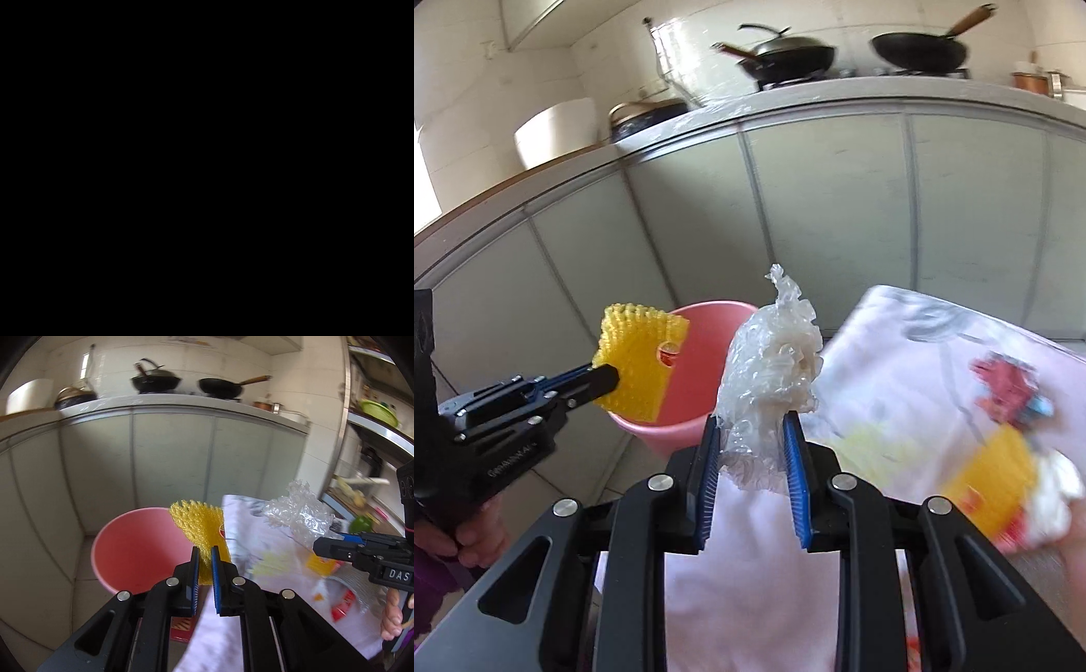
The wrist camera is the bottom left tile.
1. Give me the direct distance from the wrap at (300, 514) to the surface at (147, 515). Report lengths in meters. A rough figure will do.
~0.31 m
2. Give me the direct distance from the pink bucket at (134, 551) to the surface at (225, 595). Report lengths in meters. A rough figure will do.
~0.34 m
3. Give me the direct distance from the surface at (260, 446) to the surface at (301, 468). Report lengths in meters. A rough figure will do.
~0.47 m
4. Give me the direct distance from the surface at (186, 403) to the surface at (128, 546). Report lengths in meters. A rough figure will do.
~0.63 m
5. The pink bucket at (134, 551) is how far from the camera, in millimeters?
It's 356 mm away.
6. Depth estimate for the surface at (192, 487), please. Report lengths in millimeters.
Roughly 883 mm from the viewpoint.
